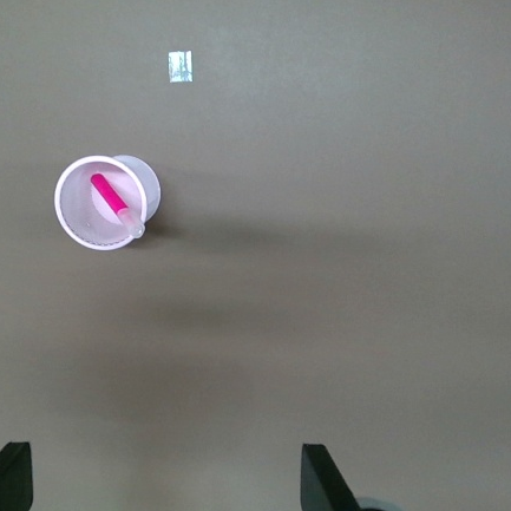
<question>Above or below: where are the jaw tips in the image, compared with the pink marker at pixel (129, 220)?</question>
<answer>below</answer>
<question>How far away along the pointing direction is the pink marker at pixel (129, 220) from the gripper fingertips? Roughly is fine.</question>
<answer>about 29 cm</answer>
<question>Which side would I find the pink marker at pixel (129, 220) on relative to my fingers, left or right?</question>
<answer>left</answer>
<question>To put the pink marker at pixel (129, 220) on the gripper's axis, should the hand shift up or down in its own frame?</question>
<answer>up</answer>
